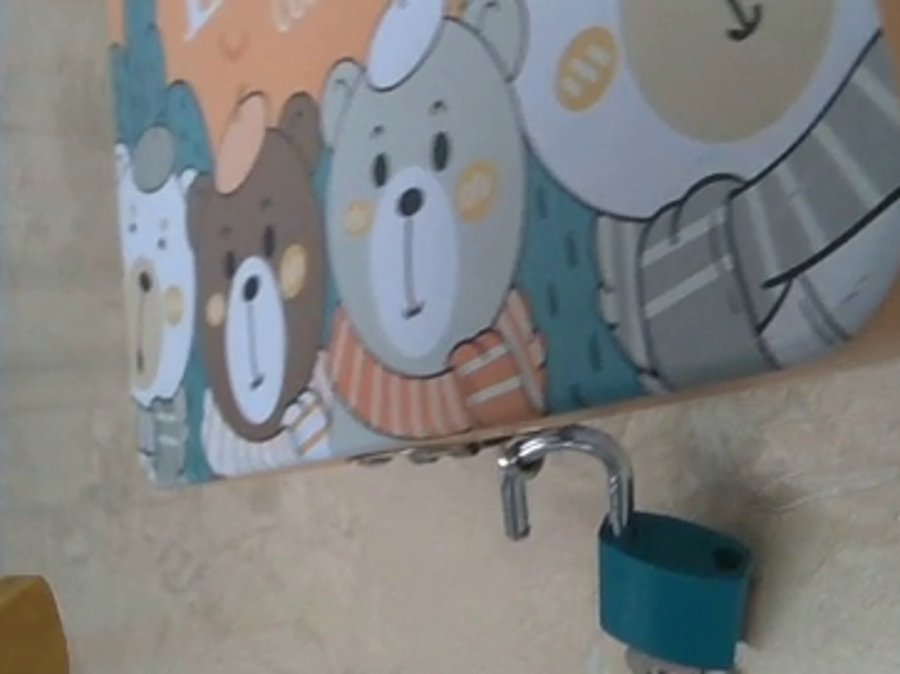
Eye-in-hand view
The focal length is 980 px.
How far laterally do the gripper fingers have to travel to be aligned with the small blue padlock at pixel (675, 576)? Answer in a sentence.
Measured sideways from the fingers, the position of the small blue padlock at pixel (675, 576) is 2.8 centimeters to the right.
how far forward must the claw go to be level with the small blue padlock at pixel (675, 576)
Answer in a sentence.
The approach depth from the fingertips to the small blue padlock at pixel (675, 576) is about 5.0 centimeters.
